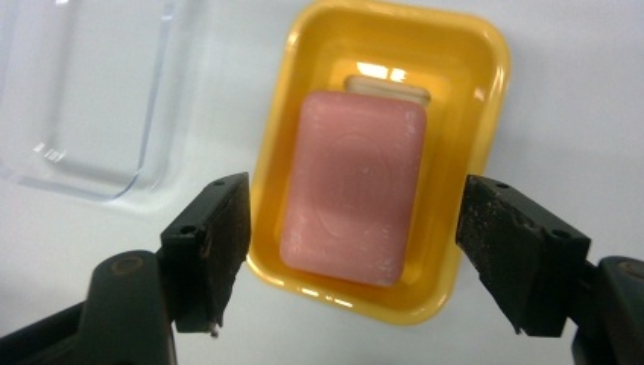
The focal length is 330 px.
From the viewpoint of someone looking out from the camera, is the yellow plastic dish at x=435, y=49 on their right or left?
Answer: right
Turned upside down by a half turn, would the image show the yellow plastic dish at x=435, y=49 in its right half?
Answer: no
